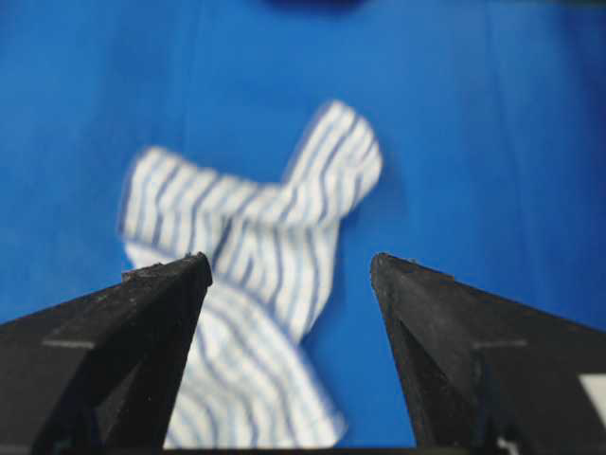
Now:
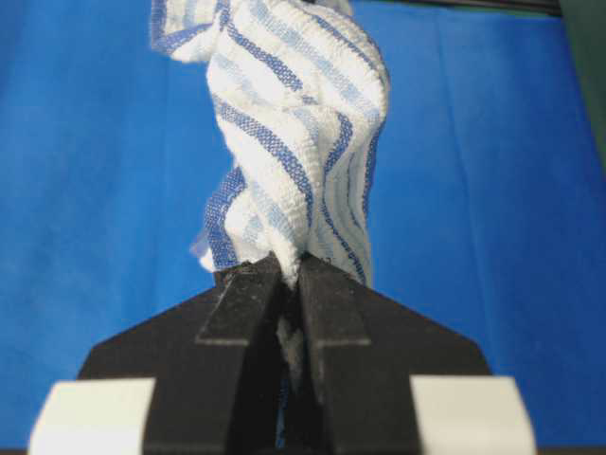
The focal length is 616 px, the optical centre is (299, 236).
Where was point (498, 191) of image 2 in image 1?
[556, 186]
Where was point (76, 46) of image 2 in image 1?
[92, 19]
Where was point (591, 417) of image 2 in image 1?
out of view
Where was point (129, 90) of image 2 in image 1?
[145, 65]
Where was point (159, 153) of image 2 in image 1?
[174, 132]
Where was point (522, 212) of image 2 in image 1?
[584, 210]
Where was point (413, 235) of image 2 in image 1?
[457, 231]
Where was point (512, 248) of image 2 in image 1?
[573, 250]
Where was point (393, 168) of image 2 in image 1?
[435, 156]
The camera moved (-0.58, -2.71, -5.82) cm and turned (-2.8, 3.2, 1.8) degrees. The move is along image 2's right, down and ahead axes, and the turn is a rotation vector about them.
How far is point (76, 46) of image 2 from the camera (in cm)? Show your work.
In image 1: (92, 19)
Lens distortion: small
Corrected for the turn = (92, 19) rotated by (2.8, -3.2, -1.8) degrees = (41, -13)
Shift in y = -13 − 46 = -59 px
Pixels from centre = -13 − 236 = -249 px
Depth = (focal length × move down − pixels from centre × move ahead) / shift = (616 × (-2.71) − (-249) × (-5.82)) / (-59) = (-1669.36 − 1449.18) / (-59) = -3118.54 / (-59) = 52.9 cm
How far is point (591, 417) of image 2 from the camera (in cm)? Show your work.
In image 1: out of view, so can't triangulate
Estimated depth ≈ 43.9 cm
